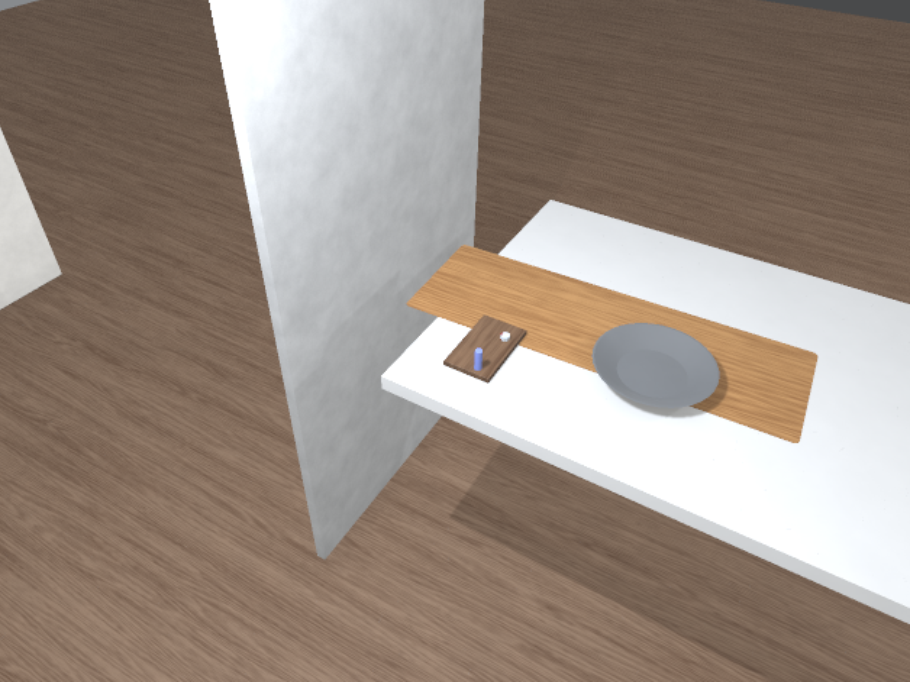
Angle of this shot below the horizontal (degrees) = 41°
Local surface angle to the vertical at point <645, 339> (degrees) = 61°
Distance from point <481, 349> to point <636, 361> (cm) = 23.6 cm
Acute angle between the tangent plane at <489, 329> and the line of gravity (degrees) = 90°
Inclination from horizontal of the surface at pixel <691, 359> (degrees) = 29°
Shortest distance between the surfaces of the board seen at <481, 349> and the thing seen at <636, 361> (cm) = 10.8 cm
